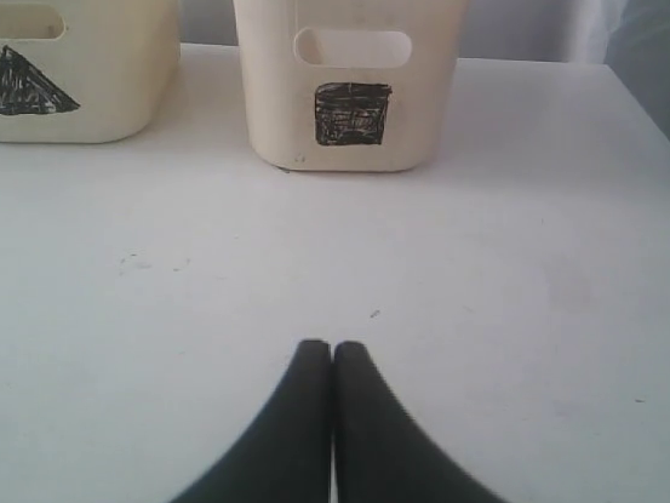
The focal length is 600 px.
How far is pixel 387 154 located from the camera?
1.562 ft

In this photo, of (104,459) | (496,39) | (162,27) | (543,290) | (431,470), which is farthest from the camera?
(496,39)

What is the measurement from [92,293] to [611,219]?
1.197 ft

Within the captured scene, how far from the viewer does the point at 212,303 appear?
0.365m

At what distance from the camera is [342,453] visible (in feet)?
0.278

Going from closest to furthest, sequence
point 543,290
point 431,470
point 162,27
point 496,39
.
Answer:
point 431,470
point 543,290
point 162,27
point 496,39

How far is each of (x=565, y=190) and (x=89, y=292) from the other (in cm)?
35.8

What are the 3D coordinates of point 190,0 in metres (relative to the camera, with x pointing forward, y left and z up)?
(0.729, 0.179, 0.311)

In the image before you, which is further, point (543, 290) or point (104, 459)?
point (543, 290)

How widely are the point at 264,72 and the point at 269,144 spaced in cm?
6.8

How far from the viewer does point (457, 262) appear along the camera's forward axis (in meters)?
0.404

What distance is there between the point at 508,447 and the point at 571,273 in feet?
0.488

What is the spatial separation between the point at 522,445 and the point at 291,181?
26.7 centimetres

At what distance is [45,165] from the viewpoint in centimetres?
48.4

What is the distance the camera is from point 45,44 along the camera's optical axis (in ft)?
1.417

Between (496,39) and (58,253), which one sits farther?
(496,39)

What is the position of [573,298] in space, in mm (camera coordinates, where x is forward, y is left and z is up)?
(379, -149, -29)

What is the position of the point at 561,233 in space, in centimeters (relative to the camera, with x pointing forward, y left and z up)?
(43.2, -16.2, 1.3)

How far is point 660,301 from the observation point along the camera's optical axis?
37.9 cm

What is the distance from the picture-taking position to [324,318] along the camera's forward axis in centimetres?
35.9

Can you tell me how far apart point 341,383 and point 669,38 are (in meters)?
0.797

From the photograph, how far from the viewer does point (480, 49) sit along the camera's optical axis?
765mm
